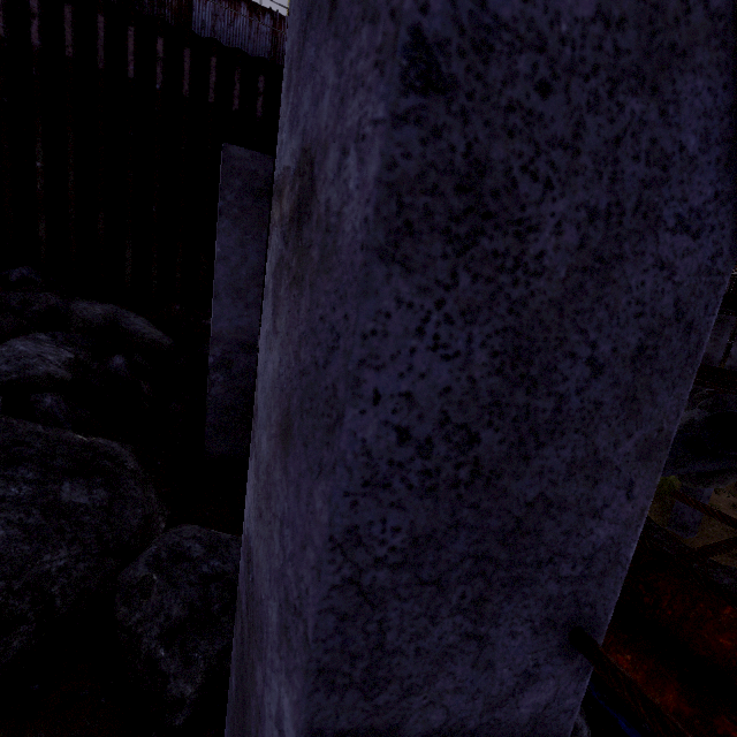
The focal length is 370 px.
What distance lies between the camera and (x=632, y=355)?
1.71 feet

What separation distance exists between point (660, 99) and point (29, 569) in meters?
4.01

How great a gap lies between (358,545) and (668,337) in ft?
1.75

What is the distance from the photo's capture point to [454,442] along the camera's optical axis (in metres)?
0.43

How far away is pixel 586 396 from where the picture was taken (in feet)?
1.66

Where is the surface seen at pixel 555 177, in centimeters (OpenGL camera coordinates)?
(20, 20, -39)

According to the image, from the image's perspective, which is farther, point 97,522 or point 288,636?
point 97,522

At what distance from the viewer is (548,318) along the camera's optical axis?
1.44 ft

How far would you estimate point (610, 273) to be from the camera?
462 millimetres

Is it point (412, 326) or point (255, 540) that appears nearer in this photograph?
point (412, 326)

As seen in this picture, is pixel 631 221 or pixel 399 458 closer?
pixel 399 458

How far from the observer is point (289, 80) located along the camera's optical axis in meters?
0.72

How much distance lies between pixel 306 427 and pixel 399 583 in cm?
22

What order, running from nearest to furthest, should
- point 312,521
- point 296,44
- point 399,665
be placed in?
point 312,521 → point 399,665 → point 296,44

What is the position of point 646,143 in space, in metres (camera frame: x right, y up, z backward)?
(0.32, 0.26, -0.43)

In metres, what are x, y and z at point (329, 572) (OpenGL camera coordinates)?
(-0.04, -0.23, -0.41)

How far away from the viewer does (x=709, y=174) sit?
0.49 meters

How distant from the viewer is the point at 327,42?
0.48 metres

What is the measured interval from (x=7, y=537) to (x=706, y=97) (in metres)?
4.15

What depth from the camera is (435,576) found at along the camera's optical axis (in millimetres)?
477

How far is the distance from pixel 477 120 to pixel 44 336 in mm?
6923

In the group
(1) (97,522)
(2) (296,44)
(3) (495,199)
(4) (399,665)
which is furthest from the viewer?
(1) (97,522)

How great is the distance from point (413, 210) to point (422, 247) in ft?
0.11
